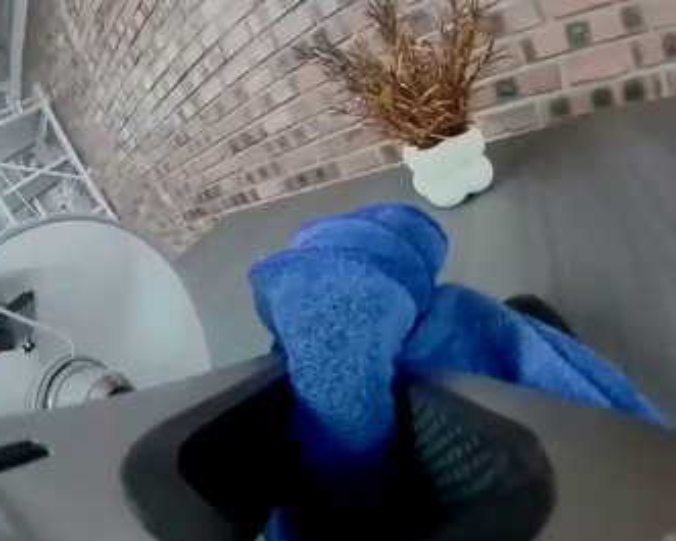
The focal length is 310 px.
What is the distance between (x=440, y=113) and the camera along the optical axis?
0.285 metres

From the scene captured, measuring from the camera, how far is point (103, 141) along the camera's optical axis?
1.414 meters

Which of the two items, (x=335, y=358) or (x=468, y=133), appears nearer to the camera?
(x=335, y=358)

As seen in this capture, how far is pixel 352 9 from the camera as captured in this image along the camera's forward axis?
48.4cm

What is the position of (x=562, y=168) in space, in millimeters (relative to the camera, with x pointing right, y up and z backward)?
(272, 112, -308)

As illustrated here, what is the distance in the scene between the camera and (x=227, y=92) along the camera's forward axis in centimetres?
78.2

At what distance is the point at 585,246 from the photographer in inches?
8.71

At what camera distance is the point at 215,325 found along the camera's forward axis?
423 millimetres

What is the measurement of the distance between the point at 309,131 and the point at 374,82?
0.523 metres

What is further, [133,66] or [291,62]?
[133,66]

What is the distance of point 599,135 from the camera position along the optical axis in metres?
0.311

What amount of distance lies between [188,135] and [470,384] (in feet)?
3.983

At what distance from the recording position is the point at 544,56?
401 millimetres

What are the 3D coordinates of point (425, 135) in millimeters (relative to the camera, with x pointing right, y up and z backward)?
(100, 149, -315)

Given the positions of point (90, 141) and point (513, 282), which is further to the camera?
point (90, 141)

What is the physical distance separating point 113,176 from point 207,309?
70.08 inches

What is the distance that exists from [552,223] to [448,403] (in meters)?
0.265

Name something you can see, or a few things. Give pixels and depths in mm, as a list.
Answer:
- blue cloth (342, 305): 98 mm
